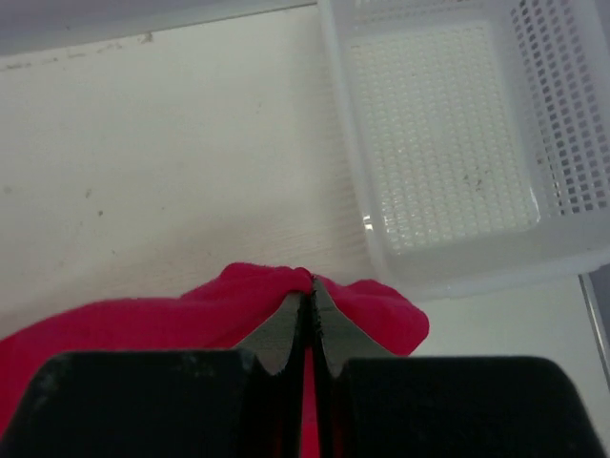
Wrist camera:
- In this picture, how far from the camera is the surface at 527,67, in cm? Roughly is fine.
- 43 centimeters
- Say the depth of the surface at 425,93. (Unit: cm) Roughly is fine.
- 45 centimeters
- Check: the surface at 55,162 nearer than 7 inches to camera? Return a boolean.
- false
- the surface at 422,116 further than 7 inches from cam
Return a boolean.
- true
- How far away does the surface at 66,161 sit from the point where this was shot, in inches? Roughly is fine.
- 17 inches
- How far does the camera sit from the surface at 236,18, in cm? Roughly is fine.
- 45 centimeters
